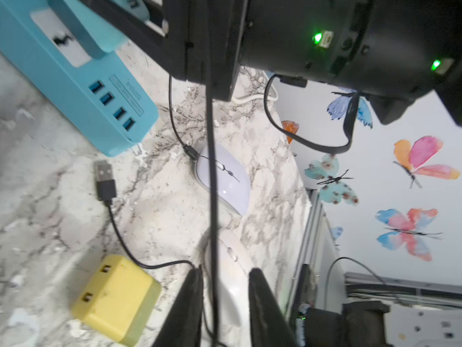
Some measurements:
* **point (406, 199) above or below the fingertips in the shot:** above
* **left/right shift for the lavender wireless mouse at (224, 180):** 0.4cm to the right
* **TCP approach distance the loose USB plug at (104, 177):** 9.4cm
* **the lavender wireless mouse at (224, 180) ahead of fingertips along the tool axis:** 16.7cm
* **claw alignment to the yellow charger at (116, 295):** 7.1cm to the left, 6.5cm down
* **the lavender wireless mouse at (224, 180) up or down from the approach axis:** down
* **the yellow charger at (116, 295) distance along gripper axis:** 3.3cm
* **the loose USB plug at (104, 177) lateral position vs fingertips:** 9.6cm to the left
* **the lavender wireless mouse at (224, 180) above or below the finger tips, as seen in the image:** above
